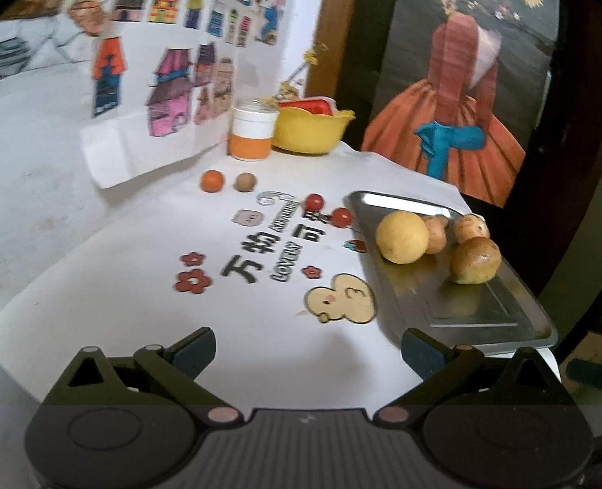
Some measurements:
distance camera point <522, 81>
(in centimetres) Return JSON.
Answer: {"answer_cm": 66.2}
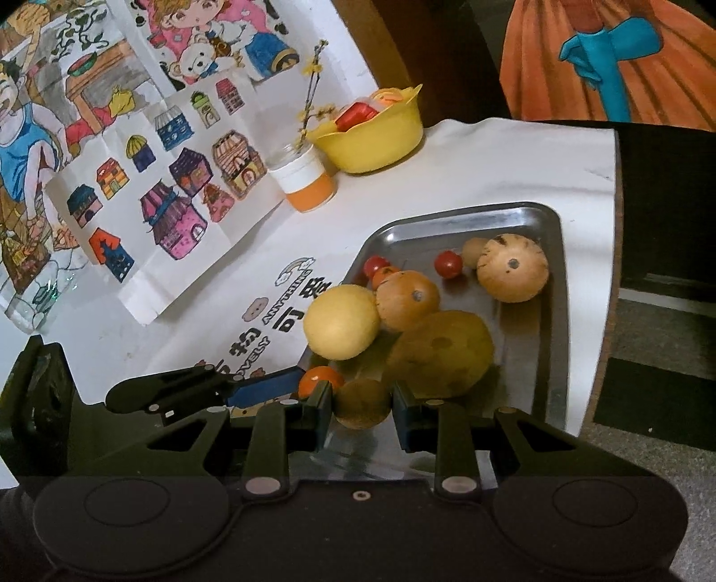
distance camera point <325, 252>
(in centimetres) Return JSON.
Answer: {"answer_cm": 41.2}
